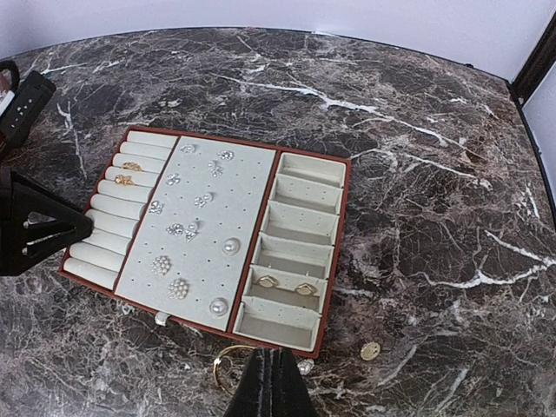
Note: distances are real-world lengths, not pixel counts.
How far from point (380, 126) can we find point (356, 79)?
76 mm

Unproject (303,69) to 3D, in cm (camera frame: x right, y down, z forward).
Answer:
(4.0, -16.7, 32.7)

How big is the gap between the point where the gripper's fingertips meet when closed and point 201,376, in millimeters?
126

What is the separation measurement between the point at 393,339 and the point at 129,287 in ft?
0.65

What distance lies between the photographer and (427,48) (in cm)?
37.4

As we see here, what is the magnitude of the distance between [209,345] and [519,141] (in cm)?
41.4

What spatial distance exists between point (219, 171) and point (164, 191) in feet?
0.15

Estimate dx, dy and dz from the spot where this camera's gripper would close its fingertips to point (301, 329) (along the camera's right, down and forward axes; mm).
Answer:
(21, 29, 96)

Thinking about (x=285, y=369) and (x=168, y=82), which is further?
(x=168, y=82)

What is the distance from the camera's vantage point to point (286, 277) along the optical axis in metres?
0.20

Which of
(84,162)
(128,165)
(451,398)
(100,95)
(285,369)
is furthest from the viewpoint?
(100,95)

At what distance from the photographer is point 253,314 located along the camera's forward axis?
0.19 meters

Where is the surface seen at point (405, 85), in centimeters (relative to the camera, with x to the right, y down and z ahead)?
(16.4, -15.0, 31.6)

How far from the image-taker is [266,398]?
0.07 metres

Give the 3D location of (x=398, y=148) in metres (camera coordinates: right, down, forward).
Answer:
(0.127, -0.061, 0.273)

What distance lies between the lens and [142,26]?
1.371 feet

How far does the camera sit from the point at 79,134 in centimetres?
29.6

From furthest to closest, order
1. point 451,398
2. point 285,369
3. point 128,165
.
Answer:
point 128,165 > point 451,398 > point 285,369

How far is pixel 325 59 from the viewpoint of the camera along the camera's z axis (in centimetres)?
33.7

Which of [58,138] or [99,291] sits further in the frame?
[58,138]

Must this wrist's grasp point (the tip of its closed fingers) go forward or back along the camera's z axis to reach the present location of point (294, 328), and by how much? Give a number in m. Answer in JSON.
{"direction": "forward", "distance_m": 0.096}

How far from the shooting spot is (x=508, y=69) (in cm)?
34.9

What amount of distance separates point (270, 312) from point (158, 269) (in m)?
0.09

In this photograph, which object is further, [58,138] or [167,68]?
[167,68]

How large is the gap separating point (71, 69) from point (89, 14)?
134 mm

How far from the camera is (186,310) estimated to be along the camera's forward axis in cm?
18.8

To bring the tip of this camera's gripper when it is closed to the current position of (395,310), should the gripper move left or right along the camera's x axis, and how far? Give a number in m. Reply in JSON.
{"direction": "right", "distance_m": 0.096}
